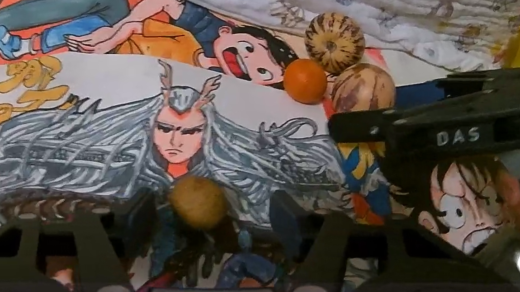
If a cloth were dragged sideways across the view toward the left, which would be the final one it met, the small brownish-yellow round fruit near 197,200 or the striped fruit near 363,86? the small brownish-yellow round fruit
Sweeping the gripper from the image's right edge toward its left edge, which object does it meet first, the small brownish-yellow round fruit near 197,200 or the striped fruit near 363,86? the striped fruit
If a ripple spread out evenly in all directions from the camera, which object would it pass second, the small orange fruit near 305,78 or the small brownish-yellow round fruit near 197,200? the small orange fruit
